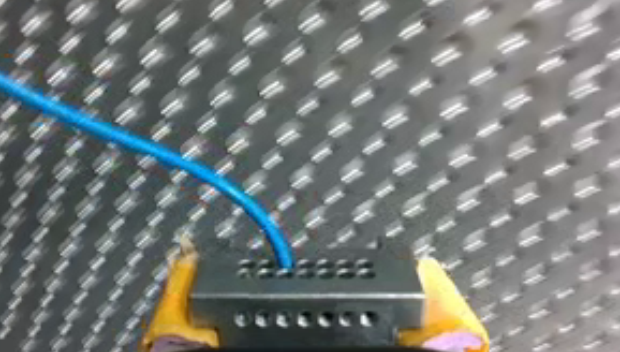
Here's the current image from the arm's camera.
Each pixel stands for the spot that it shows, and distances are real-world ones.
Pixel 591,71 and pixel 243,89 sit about 11.5cm from each other.
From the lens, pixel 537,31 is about 20.3cm away.
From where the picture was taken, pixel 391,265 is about 12.2cm away.
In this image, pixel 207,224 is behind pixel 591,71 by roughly 6.6cm.
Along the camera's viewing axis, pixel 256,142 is 24.5cm out.
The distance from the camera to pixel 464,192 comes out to 24.2cm.
